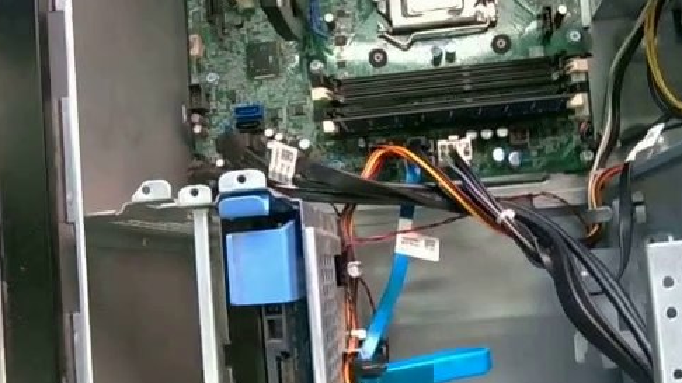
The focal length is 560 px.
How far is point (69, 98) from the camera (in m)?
0.194
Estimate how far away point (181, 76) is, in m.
0.341
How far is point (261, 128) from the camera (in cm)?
33.8
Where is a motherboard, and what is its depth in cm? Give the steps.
Location: (358, 24)
Edges: (190, 39), (588, 39)
Apparent span = 588 − 190 = 398 px
True span ≈ 24.3 cm
Depth = focal length × true span ÷ apparent span = 560 × 24.3 ÷ 398 = 34.2 cm
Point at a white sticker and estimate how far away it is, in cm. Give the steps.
Location: (284, 155)
Edges: (277, 181), (285, 145)
Apparent span = √((285 − 277)² + (181 − 145)²) = 37 px
True span ≈ 1.9 cm
Depth = focal length × true span ÷ apparent span = 560 × 1.9 ÷ 37 = 28.8 cm
